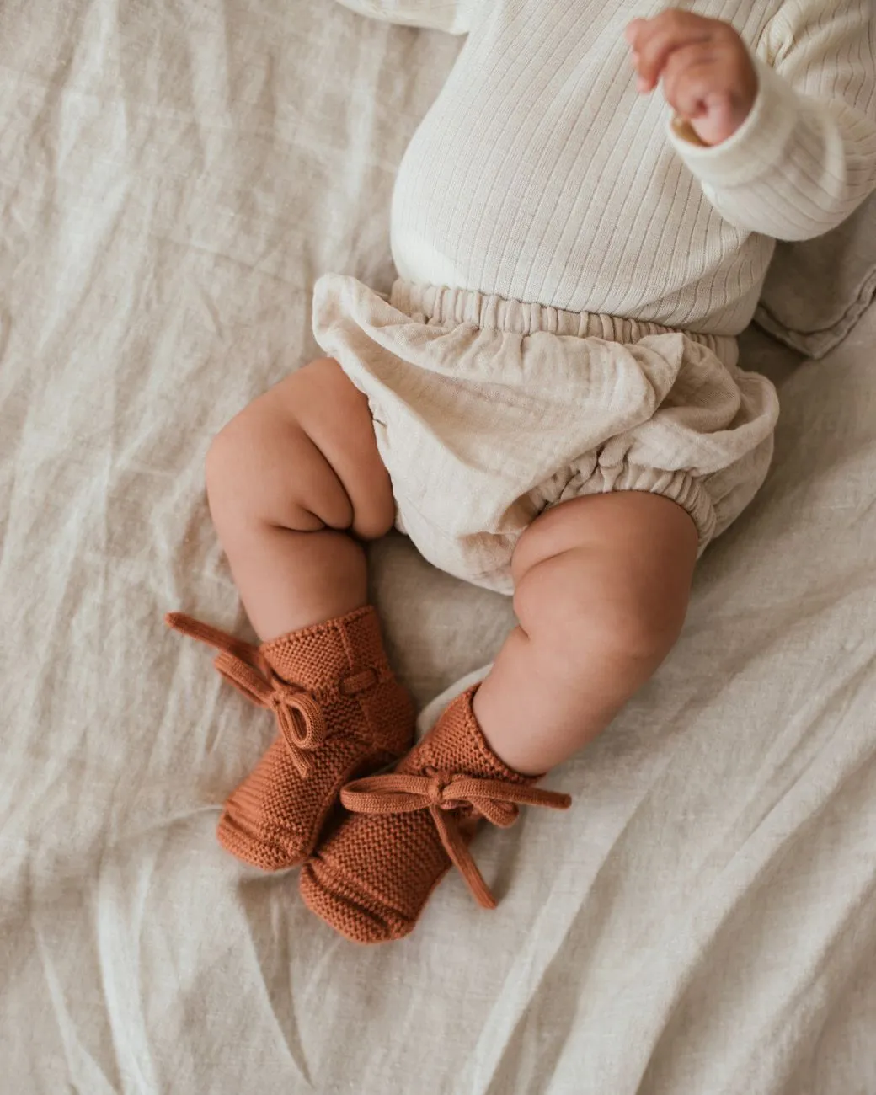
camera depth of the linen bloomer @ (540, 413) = 63 centimetres
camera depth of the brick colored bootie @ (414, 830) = 66 centimetres
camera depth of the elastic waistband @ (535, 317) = 63 centimetres
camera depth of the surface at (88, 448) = 70 centimetres
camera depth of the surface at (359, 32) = 72 centimetres
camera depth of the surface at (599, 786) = 67 centimetres
